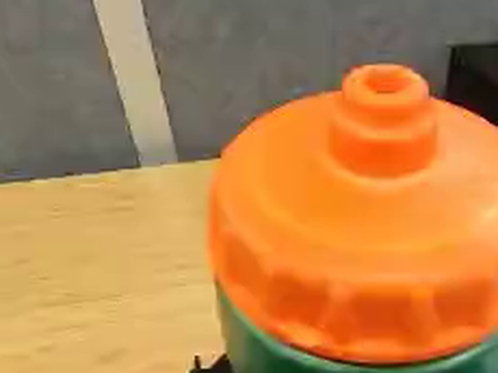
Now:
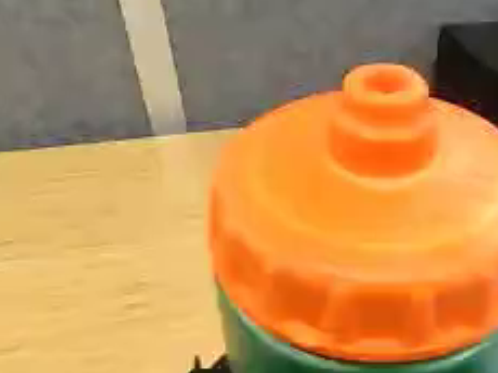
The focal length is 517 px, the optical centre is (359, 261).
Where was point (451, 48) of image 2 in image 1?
[465, 74]
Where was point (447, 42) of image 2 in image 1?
[459, 66]
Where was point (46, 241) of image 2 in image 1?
[16, 298]
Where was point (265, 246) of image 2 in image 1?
moved
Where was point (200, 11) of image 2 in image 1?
[189, 34]
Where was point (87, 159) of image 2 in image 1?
[67, 195]
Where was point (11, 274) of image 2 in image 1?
out of view
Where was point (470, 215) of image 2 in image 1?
moved
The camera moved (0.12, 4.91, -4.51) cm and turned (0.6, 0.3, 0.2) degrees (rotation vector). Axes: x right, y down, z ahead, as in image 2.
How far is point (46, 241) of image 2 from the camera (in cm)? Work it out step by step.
Same point in image 1: (16, 298)
Lens distortion: small
Without the rotation = (16, 298) rotated by (-0.6, -0.3, -0.2) degrees = (12, 305)
Shift in y = 305 - 241 = 64 px
Pixels from centre = 305 - 261 = 44 px
Depth = (focal length × move down - pixels from centre × move ahead) / shift = (517 × 4.91 - 44 × (-4.51)) / 64 = (2538.47 - (-198.44)) / 64 = 2736.91 / 64 = 42.8 cm
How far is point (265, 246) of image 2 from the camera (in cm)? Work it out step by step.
Same point in image 1: it moved, so can't triangulate
Depth ≈ 7.9 cm
